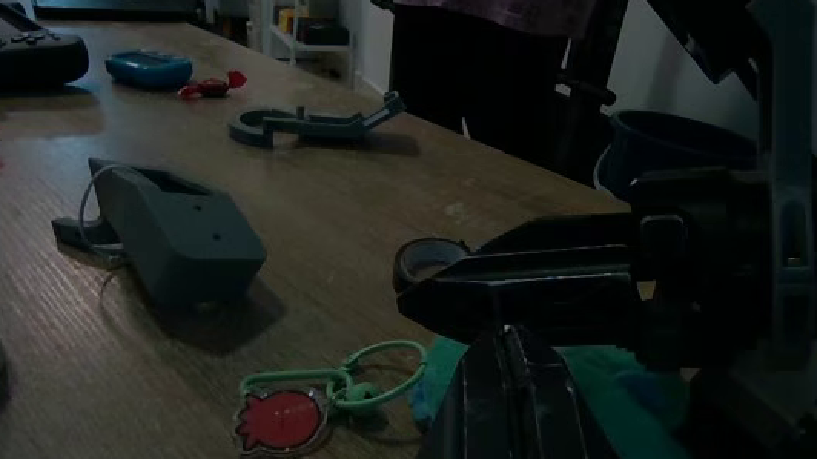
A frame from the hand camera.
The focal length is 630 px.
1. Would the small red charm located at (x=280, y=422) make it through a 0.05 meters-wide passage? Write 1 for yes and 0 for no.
1
